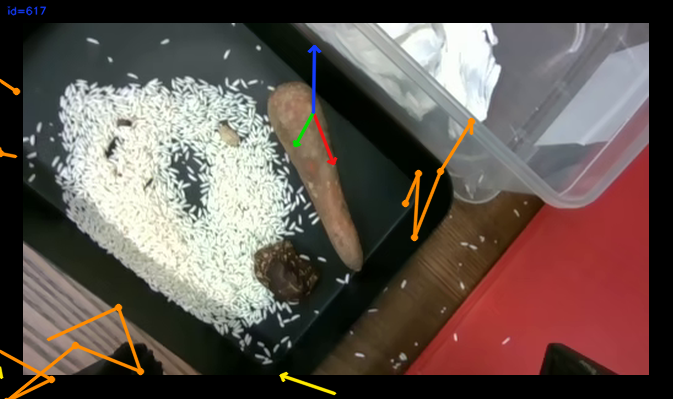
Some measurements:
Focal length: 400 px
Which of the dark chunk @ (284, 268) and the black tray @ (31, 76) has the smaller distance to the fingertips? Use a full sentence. The jaws are nearer to one of the dark chunk @ (284, 268) and the black tray @ (31, 76), namely the dark chunk.
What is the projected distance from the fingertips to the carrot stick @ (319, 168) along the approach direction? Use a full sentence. The axial distance from the jaws to the carrot stick @ (319, 168) is 0.162 meters.
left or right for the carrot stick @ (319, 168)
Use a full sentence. Horizontally, the carrot stick @ (319, 168) is offset from the gripper to the left.
